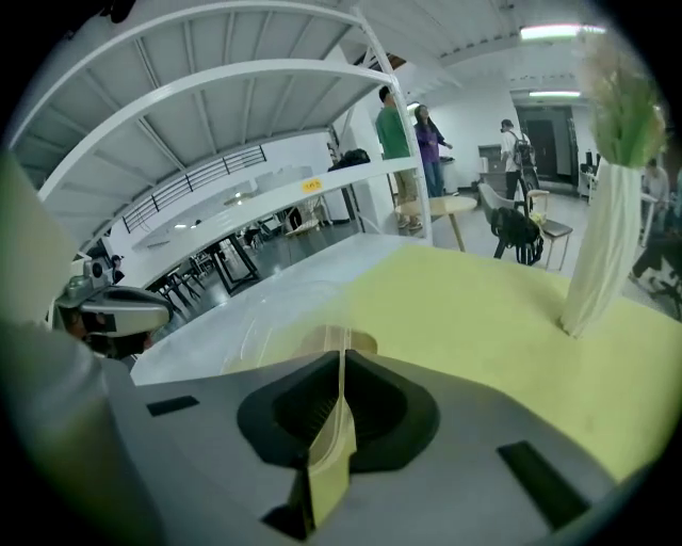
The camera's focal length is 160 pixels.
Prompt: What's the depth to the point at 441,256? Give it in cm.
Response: Roughly 37.1 cm.

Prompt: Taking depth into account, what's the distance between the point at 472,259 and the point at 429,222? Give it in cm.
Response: Roughly 56.5 cm.

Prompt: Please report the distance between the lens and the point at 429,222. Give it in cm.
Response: Roughly 79.4 cm.

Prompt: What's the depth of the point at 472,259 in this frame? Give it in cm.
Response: Roughly 31.6 cm.

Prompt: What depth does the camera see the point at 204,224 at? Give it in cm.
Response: Roughly 30.9 cm.

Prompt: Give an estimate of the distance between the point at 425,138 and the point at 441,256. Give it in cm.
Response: Roughly 239.9 cm.

